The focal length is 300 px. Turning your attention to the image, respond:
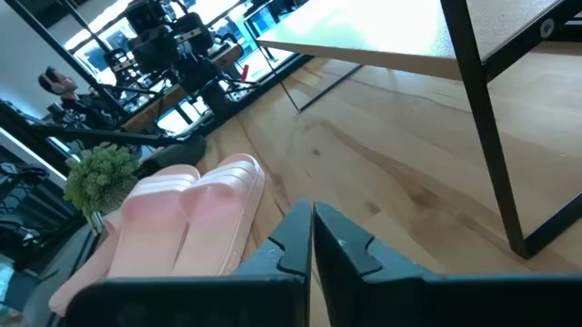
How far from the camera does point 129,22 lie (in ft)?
1.649

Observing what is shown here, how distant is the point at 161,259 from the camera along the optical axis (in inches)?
15.39

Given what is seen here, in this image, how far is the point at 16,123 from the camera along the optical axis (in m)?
0.597

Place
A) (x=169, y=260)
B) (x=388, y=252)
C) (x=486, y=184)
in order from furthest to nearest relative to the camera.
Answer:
(x=169, y=260) → (x=486, y=184) → (x=388, y=252)

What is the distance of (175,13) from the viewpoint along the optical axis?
0.514 m

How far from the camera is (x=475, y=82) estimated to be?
0.126 metres

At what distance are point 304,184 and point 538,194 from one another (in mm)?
229

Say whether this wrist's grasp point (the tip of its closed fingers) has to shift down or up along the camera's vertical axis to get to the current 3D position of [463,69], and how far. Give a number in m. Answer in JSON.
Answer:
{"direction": "up", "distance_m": 0.059}

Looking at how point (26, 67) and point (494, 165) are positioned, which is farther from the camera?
point (26, 67)

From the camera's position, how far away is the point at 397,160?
320 millimetres

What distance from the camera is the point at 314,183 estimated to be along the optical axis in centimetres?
36.8

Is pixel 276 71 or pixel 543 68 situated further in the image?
pixel 276 71

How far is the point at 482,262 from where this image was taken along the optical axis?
20.5cm

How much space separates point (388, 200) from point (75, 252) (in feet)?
2.137

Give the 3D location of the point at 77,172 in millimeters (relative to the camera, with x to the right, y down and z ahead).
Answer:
(-412, 15, 569)

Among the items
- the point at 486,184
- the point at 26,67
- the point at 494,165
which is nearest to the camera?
the point at 494,165

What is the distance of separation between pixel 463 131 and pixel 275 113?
365 mm

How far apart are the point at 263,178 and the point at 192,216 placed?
10.9cm

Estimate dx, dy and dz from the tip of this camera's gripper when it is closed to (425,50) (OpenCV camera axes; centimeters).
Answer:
(6.6, -8.3, 5.8)

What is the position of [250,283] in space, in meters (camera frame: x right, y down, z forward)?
(-0.005, 0.014, 0.034)

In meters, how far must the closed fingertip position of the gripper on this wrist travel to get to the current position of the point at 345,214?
0.202

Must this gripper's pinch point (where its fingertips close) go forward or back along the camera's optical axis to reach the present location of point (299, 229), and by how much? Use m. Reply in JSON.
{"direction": "back", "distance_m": 0.029}

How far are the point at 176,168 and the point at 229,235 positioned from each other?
190 millimetres

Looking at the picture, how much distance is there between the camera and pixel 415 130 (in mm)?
341

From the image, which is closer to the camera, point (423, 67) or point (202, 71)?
point (423, 67)

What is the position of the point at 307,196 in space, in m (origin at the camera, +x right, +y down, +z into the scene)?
(0.021, 0.038, 0.355)
